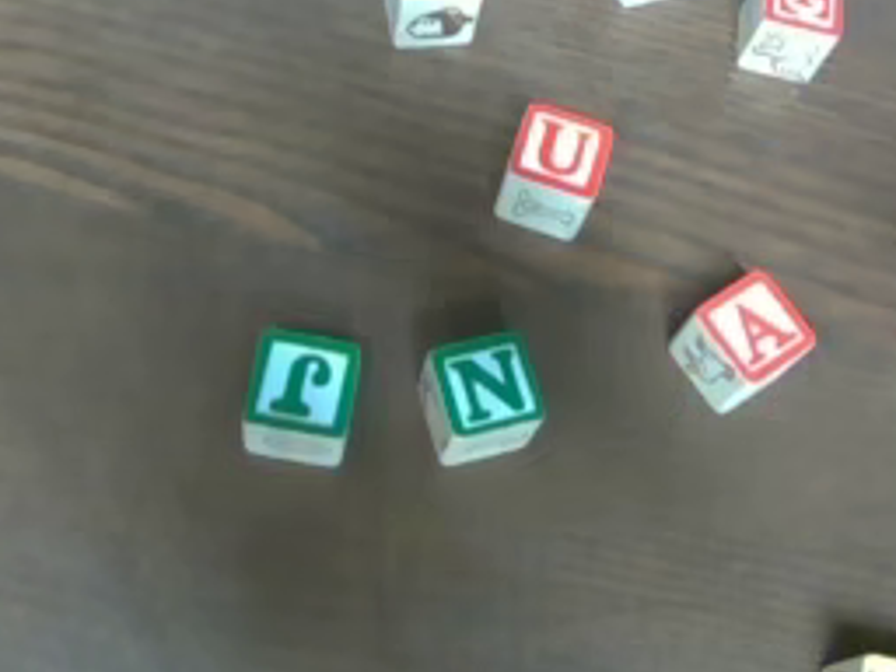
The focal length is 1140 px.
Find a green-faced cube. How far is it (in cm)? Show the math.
Location: (299, 404)
Edges: (289, 461), (314, 337)
Apparent size = sqrt((314 - 289)^2 + (461 - 337)^2) = 126 px
True size: about 3.8 cm
Depth = focal length * true size / apparent size = 1140 * 3.8 / 126 = 34.4 cm
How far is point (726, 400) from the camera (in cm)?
36.6
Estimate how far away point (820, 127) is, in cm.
43.1
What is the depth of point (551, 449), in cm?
36.2
